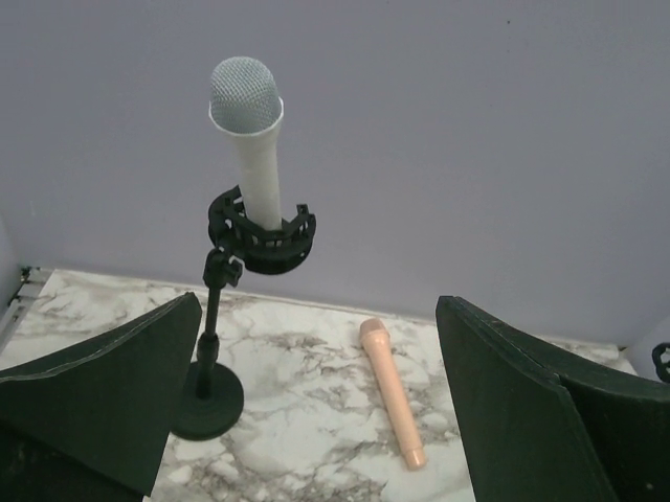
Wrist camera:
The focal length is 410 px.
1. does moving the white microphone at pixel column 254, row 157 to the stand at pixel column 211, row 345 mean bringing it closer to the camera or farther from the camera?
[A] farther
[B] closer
A
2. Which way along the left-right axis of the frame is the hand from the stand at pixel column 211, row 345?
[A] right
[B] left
A
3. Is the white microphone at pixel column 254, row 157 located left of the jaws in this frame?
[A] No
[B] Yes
B
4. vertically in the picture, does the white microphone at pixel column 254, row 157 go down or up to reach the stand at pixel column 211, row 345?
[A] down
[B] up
A
